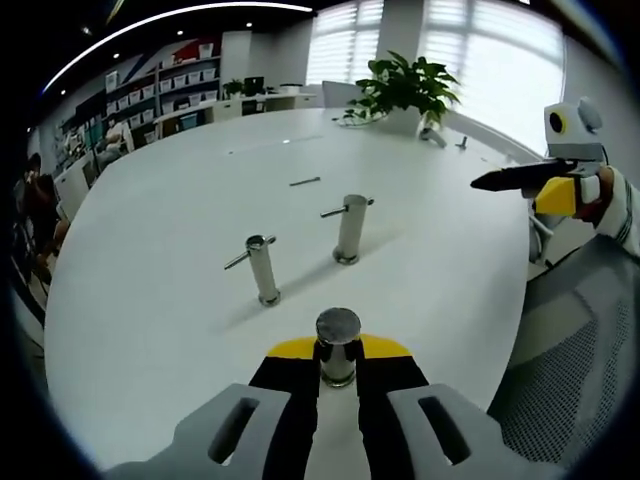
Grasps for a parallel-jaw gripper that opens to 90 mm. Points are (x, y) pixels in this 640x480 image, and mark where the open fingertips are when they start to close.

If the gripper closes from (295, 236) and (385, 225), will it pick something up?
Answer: Yes

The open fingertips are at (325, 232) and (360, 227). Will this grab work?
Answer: No

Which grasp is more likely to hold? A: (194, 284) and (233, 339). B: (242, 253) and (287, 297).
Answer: B

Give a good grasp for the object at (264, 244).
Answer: [[207, 303], [302, 253]]

